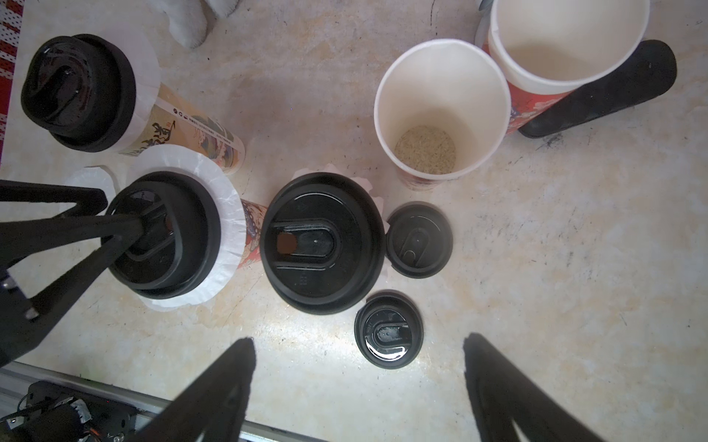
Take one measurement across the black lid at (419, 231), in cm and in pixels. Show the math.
Actual span ≈ 9.0 cm
Edges: (419, 203), (419, 277)
Span in the image = 277 − 203 = 74 px
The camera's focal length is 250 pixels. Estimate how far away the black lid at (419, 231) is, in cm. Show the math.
Depth = focal length × actual span ÷ span in the image = 250 × 9.0 ÷ 74 = 30.4 cm
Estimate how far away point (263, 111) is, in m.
0.38
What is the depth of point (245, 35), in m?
0.39
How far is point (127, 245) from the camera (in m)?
0.17
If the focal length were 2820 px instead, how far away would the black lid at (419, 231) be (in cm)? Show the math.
Depth = focal length × actual span ÷ span in the image = 2820 × 9.0 ÷ 74 = 343.0 cm
